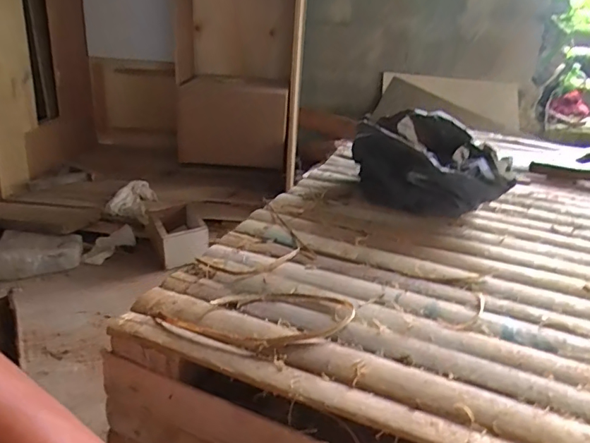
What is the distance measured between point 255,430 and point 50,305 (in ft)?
3.159

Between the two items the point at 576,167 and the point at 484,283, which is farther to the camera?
the point at 576,167

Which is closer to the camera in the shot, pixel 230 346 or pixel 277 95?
pixel 230 346

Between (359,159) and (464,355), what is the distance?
29.2 centimetres

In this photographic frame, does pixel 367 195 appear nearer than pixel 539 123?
Yes

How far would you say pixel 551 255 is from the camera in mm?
430

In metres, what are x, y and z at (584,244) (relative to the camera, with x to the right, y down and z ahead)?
(0.279, 0.022, 0.455)

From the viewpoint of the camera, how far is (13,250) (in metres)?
1.224

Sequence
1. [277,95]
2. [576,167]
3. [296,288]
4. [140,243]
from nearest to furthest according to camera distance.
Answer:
[296,288], [576,167], [140,243], [277,95]

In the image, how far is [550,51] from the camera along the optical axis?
2.119 m

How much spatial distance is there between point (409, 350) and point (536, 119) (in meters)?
2.357

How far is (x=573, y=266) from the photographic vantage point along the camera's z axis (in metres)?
0.412

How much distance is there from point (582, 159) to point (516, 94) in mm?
1783

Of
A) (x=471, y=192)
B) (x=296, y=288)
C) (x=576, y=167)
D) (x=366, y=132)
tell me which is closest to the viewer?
(x=296, y=288)

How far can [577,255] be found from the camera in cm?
43.1

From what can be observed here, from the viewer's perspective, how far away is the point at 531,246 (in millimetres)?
443

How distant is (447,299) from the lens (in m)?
0.359

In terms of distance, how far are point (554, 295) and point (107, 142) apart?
2.175 metres

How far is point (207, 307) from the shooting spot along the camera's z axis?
333 mm

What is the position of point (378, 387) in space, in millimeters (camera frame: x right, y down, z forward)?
(48, 96, 273)

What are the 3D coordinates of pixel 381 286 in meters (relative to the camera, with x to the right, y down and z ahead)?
(0.068, 0.051, 0.371)

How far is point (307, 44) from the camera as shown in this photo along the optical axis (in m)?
2.063

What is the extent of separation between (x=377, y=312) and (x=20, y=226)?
126.6cm
